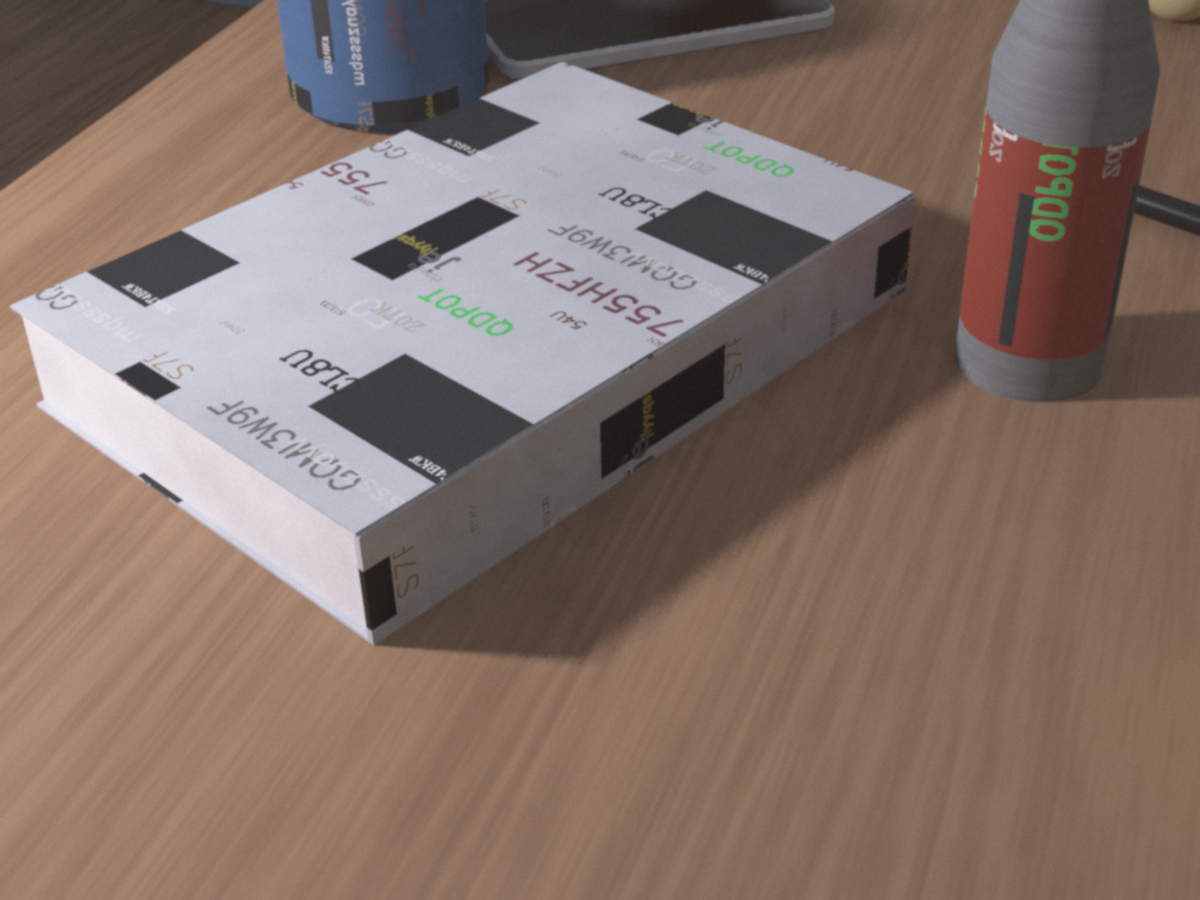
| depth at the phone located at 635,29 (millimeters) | 695 |
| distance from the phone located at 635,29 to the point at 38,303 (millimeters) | 311 |
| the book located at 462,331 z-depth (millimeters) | 459 |
